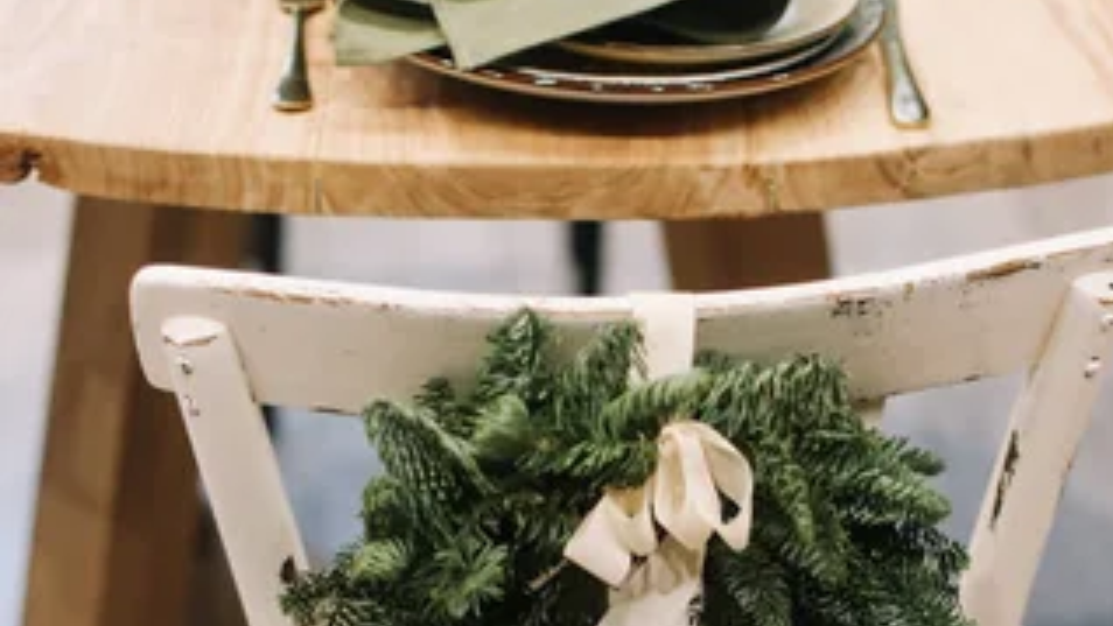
the white ceramic plate seen at <673, 82> further than 0.73 meters from cam
Yep.
how far away is the stacked plate seen at <705, 64> from the camera in this shot
1.83 meters.
What's the as-the-crow-flies distance from the stacked plate seen at <705, 64> to pixel <82, 428>?
0.65 meters.
need distance the white ceramic plate seen at <673, 82> to the white ribbon bow seen at <663, 540>
0.38 meters.
How much more remote from the camera is pixel <82, 428> than pixel <572, 435>?
0.76 meters.
What's the 3D distance pixel <645, 557> to pixel <572, 435>?
0.07 meters.
Tell me which of the white ribbon bow seen at <663, 540> and pixel <887, 117> sits nearer to the lens.
The white ribbon bow seen at <663, 540>.
Estimate the distance from the camera to pixel <645, 557>.
1.53 meters.
